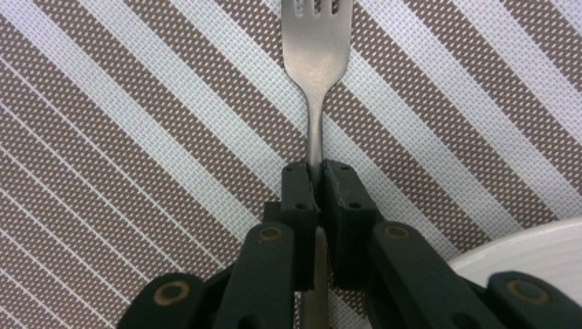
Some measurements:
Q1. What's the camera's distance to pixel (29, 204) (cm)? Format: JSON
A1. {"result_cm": 11.4}

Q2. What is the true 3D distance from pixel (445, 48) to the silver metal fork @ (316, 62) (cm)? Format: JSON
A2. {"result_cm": 4.9}

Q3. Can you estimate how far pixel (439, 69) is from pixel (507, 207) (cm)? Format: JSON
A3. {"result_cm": 5.8}

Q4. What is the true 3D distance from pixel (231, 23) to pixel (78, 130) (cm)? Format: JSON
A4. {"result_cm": 6.9}

